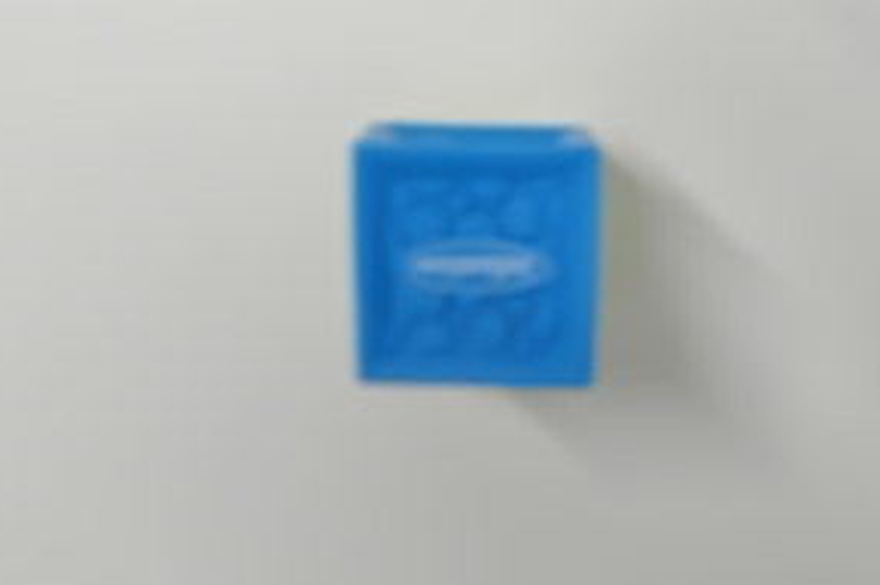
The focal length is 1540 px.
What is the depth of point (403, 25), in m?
0.422
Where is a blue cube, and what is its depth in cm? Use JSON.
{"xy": [473, 214], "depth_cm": 33.4}
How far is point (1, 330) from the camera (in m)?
0.444
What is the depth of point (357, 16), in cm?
42.1
